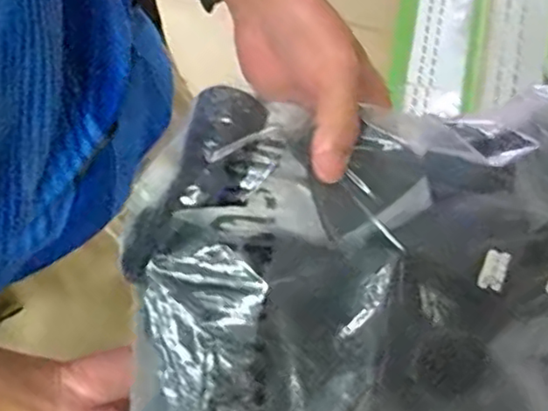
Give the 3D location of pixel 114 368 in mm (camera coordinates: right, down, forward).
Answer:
(-113, 116, 449)

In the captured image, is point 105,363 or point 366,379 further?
point 105,363

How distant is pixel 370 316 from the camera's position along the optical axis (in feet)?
1.25

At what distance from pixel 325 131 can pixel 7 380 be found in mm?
272

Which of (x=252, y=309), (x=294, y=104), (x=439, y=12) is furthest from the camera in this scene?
(x=439, y=12)

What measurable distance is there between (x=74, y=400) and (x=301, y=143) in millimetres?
243

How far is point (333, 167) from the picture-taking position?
1.183 ft

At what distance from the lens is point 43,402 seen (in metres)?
0.44

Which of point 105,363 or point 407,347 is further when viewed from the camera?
point 105,363

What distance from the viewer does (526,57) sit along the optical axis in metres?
0.97

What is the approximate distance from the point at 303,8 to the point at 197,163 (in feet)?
0.35

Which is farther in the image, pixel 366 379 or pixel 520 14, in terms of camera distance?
pixel 520 14

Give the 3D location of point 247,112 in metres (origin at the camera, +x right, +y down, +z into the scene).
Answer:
(-0.016, -0.058, 0.401)

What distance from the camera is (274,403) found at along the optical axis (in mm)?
382

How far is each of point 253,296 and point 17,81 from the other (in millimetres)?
180

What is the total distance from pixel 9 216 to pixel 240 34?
20.7 centimetres

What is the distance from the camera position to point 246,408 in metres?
0.38

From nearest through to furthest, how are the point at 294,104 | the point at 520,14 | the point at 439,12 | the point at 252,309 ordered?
the point at 252,309, the point at 294,104, the point at 520,14, the point at 439,12

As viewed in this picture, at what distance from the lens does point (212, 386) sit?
373 millimetres

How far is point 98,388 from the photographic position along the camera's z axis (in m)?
0.45

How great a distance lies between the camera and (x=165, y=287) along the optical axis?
1.242ft

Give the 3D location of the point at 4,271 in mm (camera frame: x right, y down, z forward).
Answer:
(-217, 53, 510)

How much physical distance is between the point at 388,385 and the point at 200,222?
15.0 centimetres
